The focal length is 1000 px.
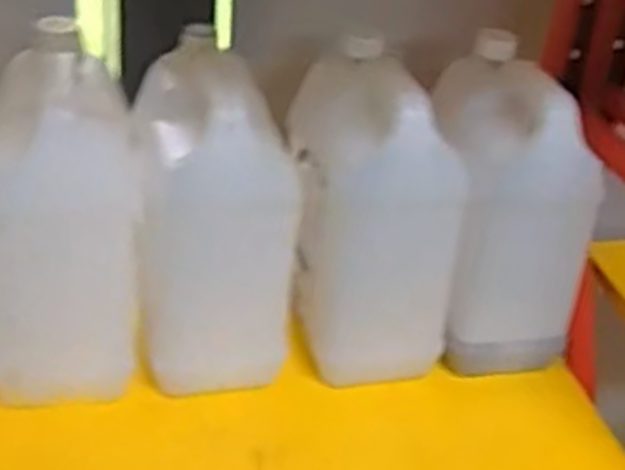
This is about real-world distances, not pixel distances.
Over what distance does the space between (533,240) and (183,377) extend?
34.1cm

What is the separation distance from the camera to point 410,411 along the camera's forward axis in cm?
94.4

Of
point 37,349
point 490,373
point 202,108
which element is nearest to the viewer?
point 202,108

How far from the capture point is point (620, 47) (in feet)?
3.457

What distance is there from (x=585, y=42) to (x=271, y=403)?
1.609 feet

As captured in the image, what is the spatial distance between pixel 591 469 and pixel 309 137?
40.4 centimetres

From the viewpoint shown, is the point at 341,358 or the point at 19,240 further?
the point at 341,358

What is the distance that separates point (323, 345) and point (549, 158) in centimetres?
27.5

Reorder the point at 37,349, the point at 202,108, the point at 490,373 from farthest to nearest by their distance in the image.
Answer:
the point at 490,373
the point at 37,349
the point at 202,108

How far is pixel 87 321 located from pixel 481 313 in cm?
35.9

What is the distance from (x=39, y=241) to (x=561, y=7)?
55.7 cm

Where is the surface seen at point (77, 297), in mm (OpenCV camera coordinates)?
(-199, 53, 862)

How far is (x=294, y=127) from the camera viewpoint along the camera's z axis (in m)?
0.968

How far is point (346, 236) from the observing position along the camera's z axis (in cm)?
89.4

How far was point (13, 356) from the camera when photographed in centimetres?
88.3

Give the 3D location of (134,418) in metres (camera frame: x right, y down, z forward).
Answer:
(-0.156, 0.162, 0.897)

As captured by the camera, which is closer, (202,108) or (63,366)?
(202,108)

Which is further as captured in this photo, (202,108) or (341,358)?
(341,358)

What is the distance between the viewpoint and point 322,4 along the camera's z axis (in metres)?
1.093

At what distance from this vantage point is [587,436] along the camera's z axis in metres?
0.954

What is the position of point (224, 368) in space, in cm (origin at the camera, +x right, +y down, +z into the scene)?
(-7.9, 12.1, 91.2)

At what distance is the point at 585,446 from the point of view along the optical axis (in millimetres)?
940

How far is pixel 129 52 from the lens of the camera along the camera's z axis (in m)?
0.996
